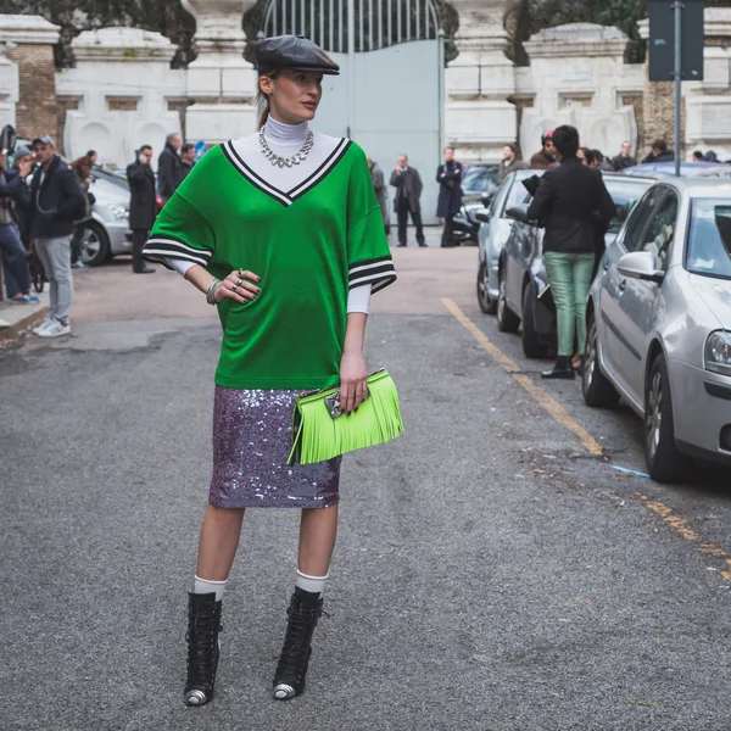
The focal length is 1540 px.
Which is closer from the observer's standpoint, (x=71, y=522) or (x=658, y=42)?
(x=71, y=522)

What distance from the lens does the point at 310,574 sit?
4629mm

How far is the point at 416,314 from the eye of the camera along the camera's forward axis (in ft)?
54.2

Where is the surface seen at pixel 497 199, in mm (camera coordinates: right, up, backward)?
(1370, 1723, -15977)

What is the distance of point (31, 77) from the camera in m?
30.8

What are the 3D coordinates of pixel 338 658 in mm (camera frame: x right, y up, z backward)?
(-89, -952, -5012)

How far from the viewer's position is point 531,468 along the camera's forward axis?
8297mm

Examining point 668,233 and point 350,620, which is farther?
point 668,233

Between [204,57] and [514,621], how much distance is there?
2769cm

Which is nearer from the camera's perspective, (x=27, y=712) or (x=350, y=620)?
(x=27, y=712)

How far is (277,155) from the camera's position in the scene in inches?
175

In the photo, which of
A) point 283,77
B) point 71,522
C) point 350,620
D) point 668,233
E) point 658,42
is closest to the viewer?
point 283,77

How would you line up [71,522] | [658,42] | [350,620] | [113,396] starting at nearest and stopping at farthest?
[350,620]
[71,522]
[113,396]
[658,42]

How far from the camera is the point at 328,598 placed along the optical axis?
570 cm

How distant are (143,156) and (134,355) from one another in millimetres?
9056

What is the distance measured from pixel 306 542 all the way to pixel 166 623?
40.1 inches

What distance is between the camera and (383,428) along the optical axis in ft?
15.0

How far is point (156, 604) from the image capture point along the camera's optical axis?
223 inches

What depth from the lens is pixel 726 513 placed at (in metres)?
7.25

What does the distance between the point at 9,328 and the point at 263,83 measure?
10.8m

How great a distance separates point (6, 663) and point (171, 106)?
90.9 ft

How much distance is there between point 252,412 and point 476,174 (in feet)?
86.4

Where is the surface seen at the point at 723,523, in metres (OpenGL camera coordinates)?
(1.63, -0.72, -7.04)
